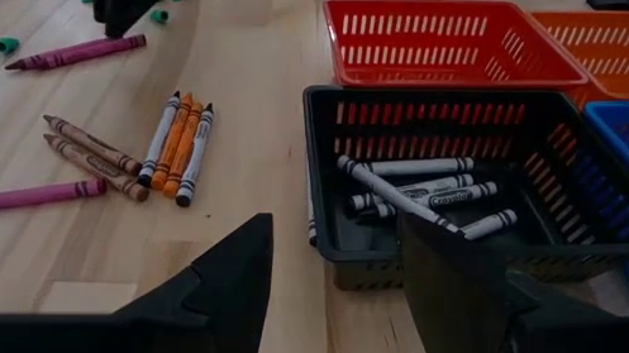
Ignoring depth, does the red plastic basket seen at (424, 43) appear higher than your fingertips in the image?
yes
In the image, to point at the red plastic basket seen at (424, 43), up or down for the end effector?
up
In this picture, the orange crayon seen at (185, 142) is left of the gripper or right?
left
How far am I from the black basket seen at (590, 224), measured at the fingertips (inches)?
6.8 inches
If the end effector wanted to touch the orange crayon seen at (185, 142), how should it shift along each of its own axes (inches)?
left by 3.5 inches / down by 0.9 inches / forward by 6.2 inches
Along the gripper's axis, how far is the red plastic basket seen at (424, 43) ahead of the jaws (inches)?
9.8 inches
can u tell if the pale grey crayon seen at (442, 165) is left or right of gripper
right
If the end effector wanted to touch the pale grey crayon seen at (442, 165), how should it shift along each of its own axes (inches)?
right by 3.0 inches / down by 1.3 inches / forward by 5.7 inches
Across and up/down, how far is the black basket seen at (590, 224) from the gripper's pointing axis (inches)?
right by 5.4 inches / down by 1.8 inches
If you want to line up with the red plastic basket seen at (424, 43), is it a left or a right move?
right
